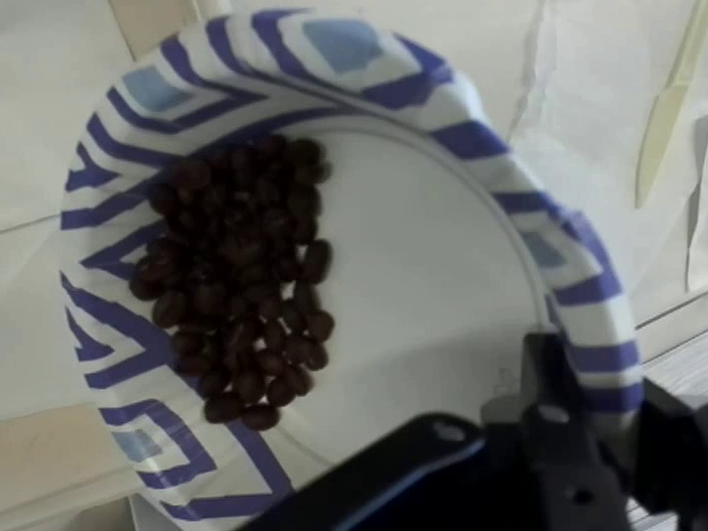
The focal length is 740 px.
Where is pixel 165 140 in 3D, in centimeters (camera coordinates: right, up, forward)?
(-4.3, 2.8, 17.7)

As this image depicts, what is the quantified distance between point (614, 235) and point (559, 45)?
0.382ft

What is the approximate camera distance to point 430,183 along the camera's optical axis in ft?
0.571

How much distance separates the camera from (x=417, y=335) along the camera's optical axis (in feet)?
0.649

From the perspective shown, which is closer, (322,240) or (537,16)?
(322,240)

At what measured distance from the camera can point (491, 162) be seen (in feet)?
0.410

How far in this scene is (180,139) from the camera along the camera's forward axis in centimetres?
17.8

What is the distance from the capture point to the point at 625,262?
0.401 metres

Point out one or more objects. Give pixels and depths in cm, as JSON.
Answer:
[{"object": "bowl", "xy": [425, 245], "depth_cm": 18.5}]

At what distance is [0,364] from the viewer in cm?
28.7

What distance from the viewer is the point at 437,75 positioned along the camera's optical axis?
0.126m

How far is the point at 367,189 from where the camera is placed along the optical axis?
7.30 inches

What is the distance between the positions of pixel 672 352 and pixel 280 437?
32.1 centimetres

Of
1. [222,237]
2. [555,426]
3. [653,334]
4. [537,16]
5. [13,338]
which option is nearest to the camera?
[555,426]

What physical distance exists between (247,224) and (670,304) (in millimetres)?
328

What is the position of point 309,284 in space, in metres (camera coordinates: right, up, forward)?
(-0.012, -0.005, 0.207)

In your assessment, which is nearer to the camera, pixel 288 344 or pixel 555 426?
pixel 555 426
